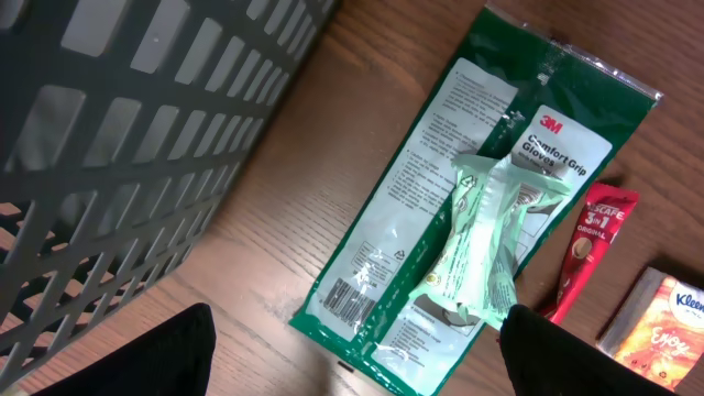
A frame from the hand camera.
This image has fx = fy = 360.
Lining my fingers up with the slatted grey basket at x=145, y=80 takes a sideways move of 0.07 meters to the left.
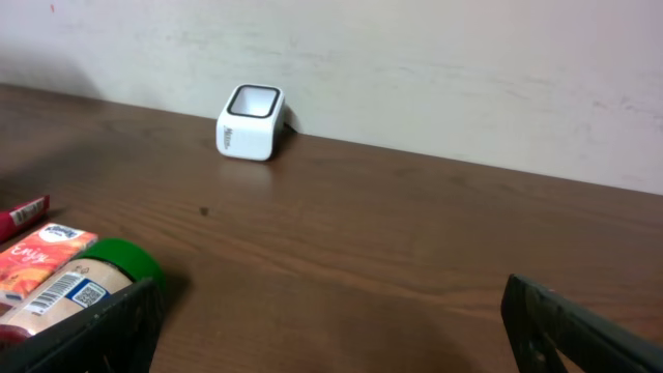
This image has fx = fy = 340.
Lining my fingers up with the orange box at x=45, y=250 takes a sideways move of 0.25 meters to the left.
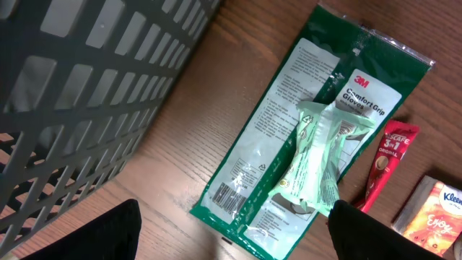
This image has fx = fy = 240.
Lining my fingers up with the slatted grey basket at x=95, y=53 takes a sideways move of 0.07 meters to the left.
